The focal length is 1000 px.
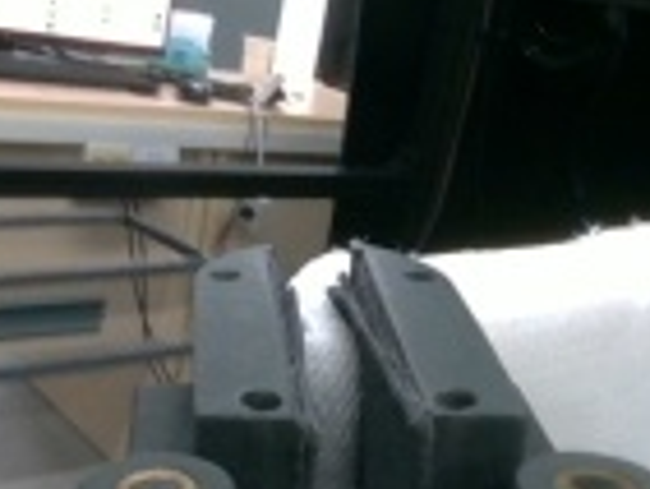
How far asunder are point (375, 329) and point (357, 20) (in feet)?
4.646

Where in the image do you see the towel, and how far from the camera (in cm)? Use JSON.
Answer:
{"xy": [643, 371], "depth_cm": 15.1}

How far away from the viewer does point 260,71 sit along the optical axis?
2154 millimetres

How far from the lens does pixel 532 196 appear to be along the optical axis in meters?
1.609

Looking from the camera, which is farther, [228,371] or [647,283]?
[647,283]

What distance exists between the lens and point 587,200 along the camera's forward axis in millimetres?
1555

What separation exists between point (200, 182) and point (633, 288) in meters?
1.161

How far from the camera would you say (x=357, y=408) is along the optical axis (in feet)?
0.323

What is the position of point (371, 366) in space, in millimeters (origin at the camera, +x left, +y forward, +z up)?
(-4, 95, -12)

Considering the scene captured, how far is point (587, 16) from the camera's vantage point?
59.72 inches

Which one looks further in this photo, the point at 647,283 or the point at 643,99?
the point at 643,99

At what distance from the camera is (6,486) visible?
175.4cm

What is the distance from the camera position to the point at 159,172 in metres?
1.249

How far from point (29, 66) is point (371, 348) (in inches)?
65.65

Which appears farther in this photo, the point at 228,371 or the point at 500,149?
the point at 500,149

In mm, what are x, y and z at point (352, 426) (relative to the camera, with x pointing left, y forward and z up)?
(-2, 98, -18)

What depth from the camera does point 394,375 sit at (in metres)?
0.090

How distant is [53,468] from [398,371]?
187.9cm
